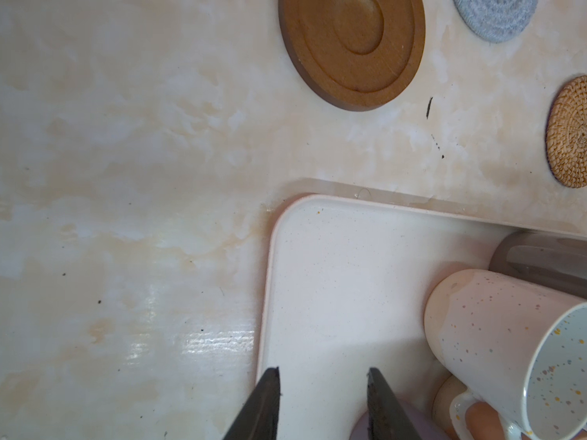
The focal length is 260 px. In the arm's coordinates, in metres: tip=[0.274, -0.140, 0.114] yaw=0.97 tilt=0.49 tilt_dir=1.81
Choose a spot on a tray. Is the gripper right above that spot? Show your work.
Tray: pixel (360, 258)
Going straight down, the gripper lands at: (272, 290)
Gap right in the picture: about 0.071 m
Gap up in the picture: about 0.017 m
Picture right, in the arm's axes = (cos(yaw), sin(yaw)) = (cos(0.97), sin(0.97)) = (0.565, 0.825)
Picture up, in the arm's axes = (-sin(yaw), cos(yaw)) = (-0.825, 0.565)
Move = gap right * picture right + gap up * picture up = 0.071 * (0.565, 0.825) + 0.017 * (-0.825, 0.565) = (0.026, 0.068) m
Target = tip + move = (0.274, -0.140) + (0.026, 0.068) = (0.300, -0.072) m
Distance to move = sqrt(0.026^2 + 0.068^2) = 0.073 m
Lined up (within 0.02 m)? 0.073 >= 0.02, so no
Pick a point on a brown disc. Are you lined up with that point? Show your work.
Brown disc: pixel (355, 43)
Going straight down, the gripper lands at: (272, 290)
Gap right in the picture: about 0.062 m
Gap up in the picture: about 0.165 m
Picture right, in the arm's axes = (cos(yaw), sin(yaw)) = (cos(0.97), sin(0.97)) = (0.565, 0.825)
Picture up, in the arm's axes = (-sin(yaw), cos(yaw)) = (-0.825, 0.565)
Move = gap right * picture right + gap up * picture up = 0.062 * (0.565, 0.825) + 0.165 * (-0.825, 0.565) = (-0.101, 0.144) m
Target = tip + move = (0.274, -0.140) + (-0.101, 0.144) = (0.173, 0.004) m
Distance to move = sqrt((-0.101)^2 + 0.144^2) = 0.176 m
Lined up (within 0.02 m)? 0.176 >= 0.02, so no
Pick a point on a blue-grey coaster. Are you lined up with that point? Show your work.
Blue-grey coaster: pixel (496, 20)
Going straight down, the gripper lands at: (272, 290)
Gap right in the picture: about 0.195 m
Gap up in the picture: about 0.204 m
Picture right, in the arm's axes = (cos(yaw), sin(yaw)) = (cos(0.97), sin(0.97)) = (0.565, 0.825)
Picture up, in the arm's axes = (-sin(yaw), cos(yaw)) = (-0.825, 0.565)
Move = gap right * picture right + gap up * picture up = 0.195 * (0.565, 0.825) + 0.204 * (-0.825, 0.565) = (-0.058, 0.276) m
Target = tip + move = (0.274, -0.140) + (-0.058, 0.276) = (0.216, 0.136) m
Distance to move = sqrt((-0.058)^2 + 0.276^2) = 0.282 m
Lined up (within 0.02 m)? 0.282 >= 0.02, so no
